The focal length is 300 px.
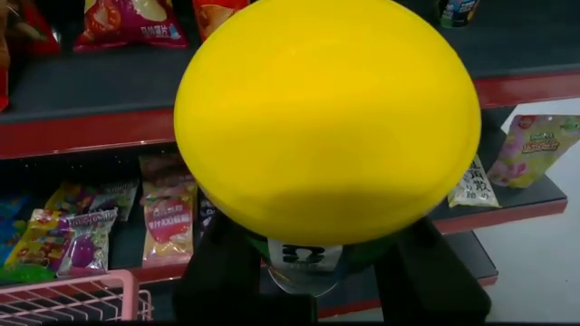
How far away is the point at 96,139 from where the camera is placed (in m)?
0.35

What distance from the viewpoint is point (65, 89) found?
1.236 feet

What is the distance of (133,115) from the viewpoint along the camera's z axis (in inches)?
13.57

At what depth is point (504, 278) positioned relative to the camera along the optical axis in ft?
3.91

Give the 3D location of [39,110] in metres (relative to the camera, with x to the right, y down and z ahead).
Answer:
(-0.297, -0.070, 0.346)

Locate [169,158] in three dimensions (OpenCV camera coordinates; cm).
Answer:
(-32.4, -3.0, 79.4)

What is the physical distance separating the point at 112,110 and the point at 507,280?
1471mm

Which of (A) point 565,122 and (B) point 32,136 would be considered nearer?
(B) point 32,136

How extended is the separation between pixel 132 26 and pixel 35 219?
1.855 ft

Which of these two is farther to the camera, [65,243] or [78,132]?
[65,243]

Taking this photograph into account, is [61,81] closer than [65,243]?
Yes

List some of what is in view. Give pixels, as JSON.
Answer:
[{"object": "yellow-lidded can", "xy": [326, 118]}]

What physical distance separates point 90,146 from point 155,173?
1.437 feet

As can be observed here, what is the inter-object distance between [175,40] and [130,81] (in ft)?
0.34

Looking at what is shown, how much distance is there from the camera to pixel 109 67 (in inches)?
16.33

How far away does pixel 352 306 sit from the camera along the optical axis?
0.97m

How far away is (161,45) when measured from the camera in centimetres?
45.0

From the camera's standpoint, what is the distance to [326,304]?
37.72 inches
